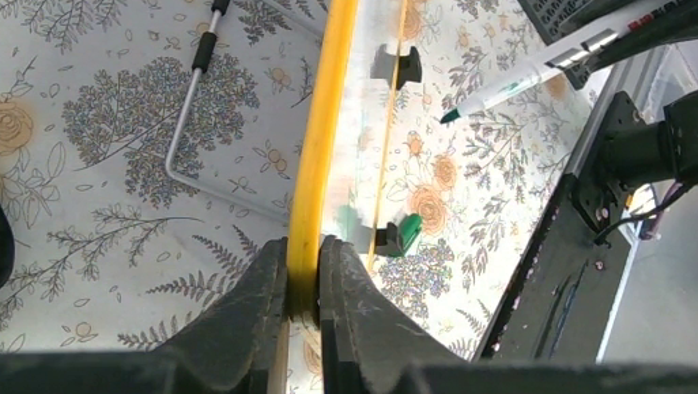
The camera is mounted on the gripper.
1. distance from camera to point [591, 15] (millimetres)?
Roughly 201 millimetres
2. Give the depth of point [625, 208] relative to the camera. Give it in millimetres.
Roughly 655 millimetres
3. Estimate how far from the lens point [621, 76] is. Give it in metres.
Roughly 0.735 metres
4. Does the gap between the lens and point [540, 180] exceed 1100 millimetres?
No
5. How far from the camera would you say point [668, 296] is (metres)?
Roughly 0.697 metres
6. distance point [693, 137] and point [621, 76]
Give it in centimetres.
Roughly 19.1 centimetres
